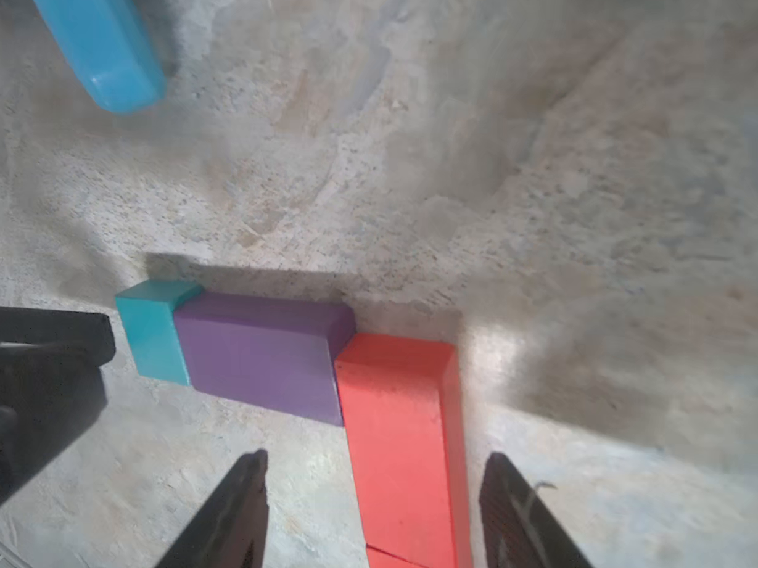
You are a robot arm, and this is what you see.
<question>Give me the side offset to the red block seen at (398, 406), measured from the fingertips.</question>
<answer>0.006m to the right</answer>
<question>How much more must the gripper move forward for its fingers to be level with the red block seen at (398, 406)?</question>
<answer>0.012m</answer>
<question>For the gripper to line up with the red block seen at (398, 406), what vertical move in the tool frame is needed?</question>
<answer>0.004m up</answer>
